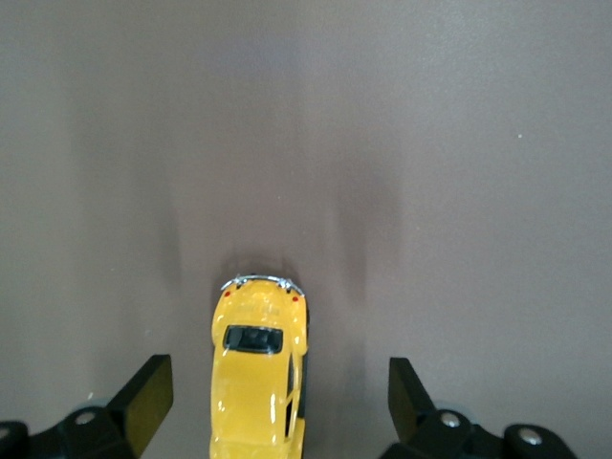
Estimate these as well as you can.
Q1. What's the depth to the spot at (x=76, y=196)?
A1. approx. 7.6 inches

Q2. Please report the distance between the lens and the yellow beetle car at pixel (x=258, y=382).
A2. approx. 6.1 inches

Q3. Find the real distance, not the image one, between the yellow beetle car at pixel (x=258, y=382) and the spot at (x=167, y=64).
A3. approx. 6.1 inches

Q4. what depth is the spot at (x=67, y=256) at
A4. approx. 7.8 inches

Q5. Find the distance between the spot at (x=422, y=17) and the camera.
A5. approx. 6.6 inches

Q6. Depth reading at the spot at (x=167, y=64)?
A6. approx. 7.0 inches

Q7. Let me know the depth of the spot at (x=494, y=346).
A7. approx. 7.3 inches

Q8. Measure how far the spot at (x=567, y=383) and the spot at (x=589, y=141) are from each other.
A8. approx. 4.7 inches

